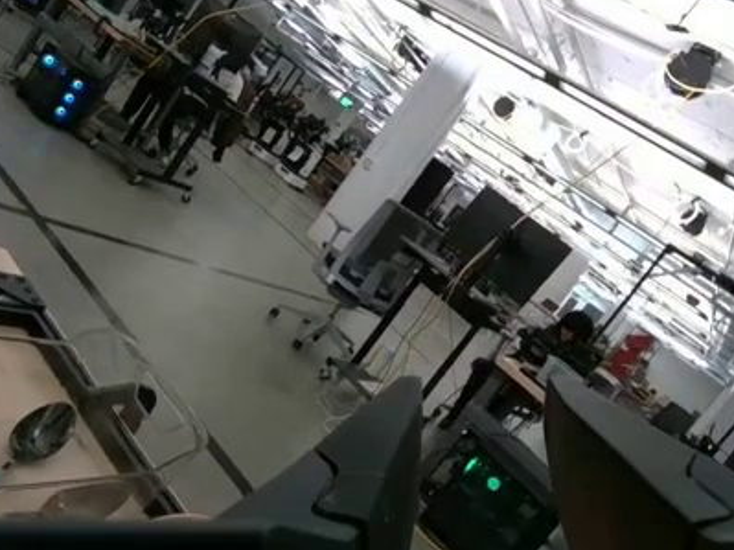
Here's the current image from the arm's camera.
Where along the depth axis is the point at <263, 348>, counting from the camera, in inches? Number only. 144.5
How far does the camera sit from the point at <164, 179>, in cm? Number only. 533.1
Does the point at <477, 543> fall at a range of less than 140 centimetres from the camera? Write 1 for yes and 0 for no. 0
